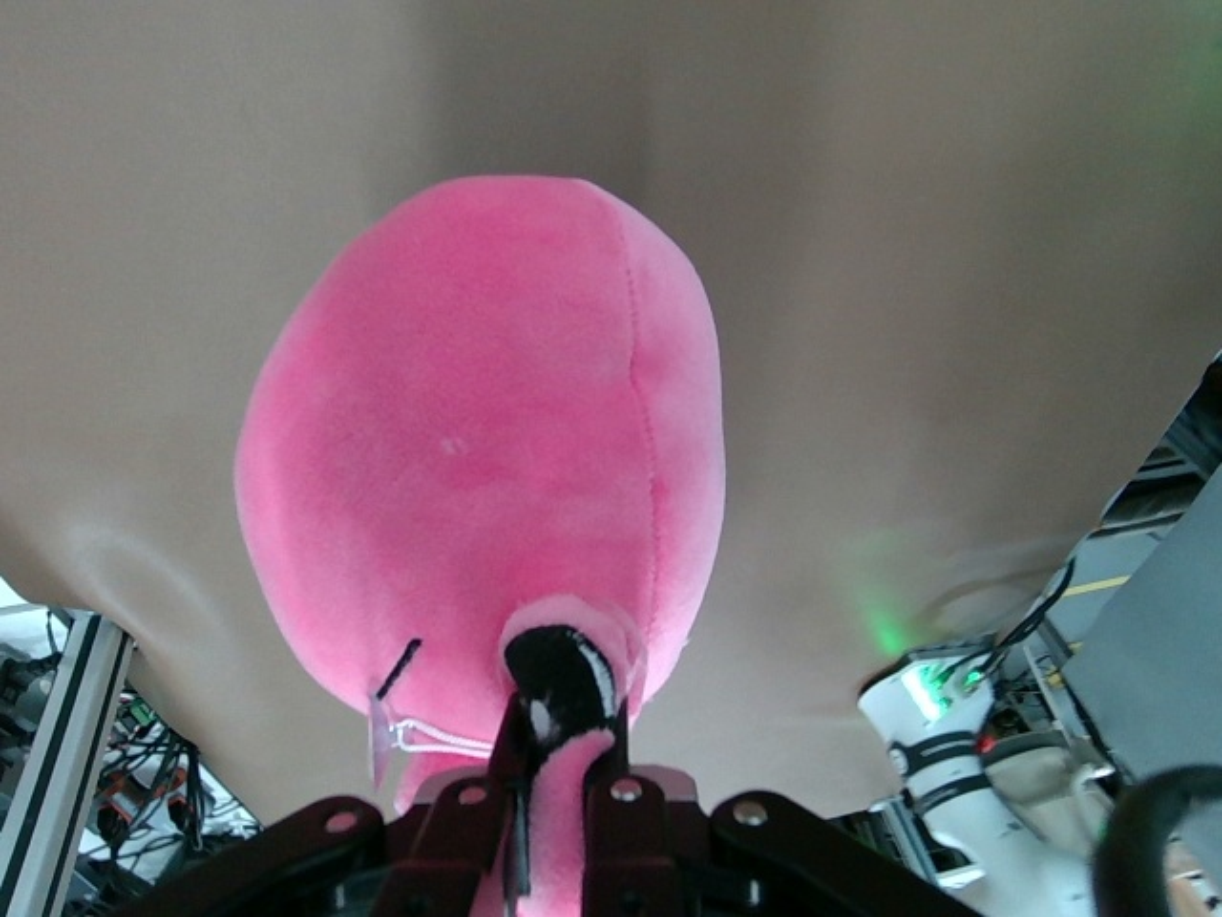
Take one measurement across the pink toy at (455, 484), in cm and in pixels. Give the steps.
Real span ≈ 13.2 cm
Opposite edges: (255, 564), (718, 379)
Apparent span = √((718 - 255)² + (564 - 379)²) = 499 px
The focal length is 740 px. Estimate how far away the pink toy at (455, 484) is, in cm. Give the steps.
Distance = focal length · real span / apparent span = 740 · 13.2 / 499 = 19.6 cm
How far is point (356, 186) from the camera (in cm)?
46.8
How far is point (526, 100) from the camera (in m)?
0.454
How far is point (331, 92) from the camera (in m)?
0.427
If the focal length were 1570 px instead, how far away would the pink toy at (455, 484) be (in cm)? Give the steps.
Distance = focal length · real span / apparent span = 1570 · 13.2 / 499 = 41.5 cm
